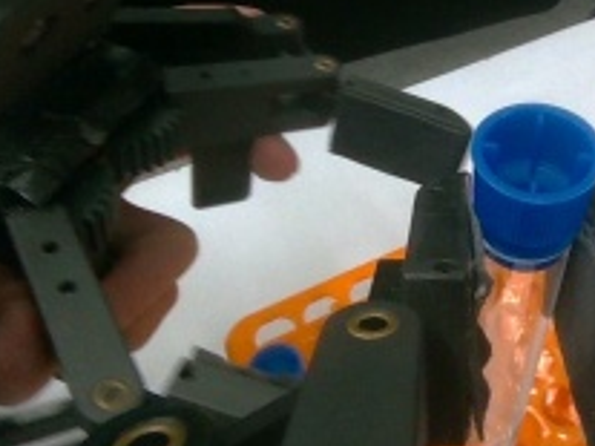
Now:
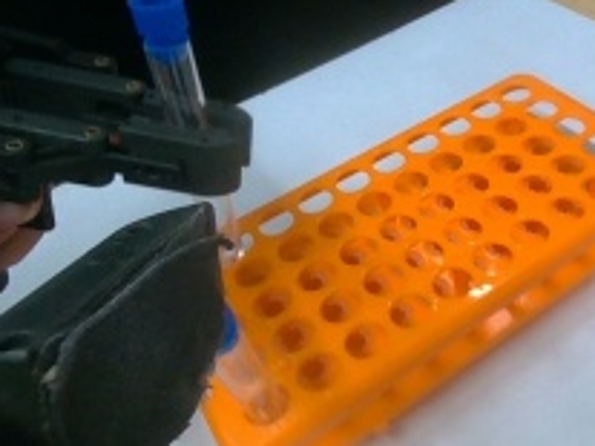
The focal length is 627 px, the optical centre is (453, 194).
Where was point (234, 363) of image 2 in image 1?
out of view
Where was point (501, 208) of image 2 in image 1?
out of view
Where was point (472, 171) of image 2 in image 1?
hidden
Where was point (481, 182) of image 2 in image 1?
hidden
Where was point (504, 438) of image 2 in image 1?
out of view
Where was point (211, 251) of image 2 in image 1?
on the gripper
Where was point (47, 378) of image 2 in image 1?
on the gripper
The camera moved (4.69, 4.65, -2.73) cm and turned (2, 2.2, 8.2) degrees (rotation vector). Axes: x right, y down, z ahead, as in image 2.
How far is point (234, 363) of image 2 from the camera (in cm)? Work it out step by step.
Same point in image 1: out of view, so can't triangulate
Estimated depth ≈ 20.4 cm
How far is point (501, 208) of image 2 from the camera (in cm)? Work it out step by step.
Same point in image 1: out of view, so can't triangulate
Estimated depth ≈ 31.2 cm
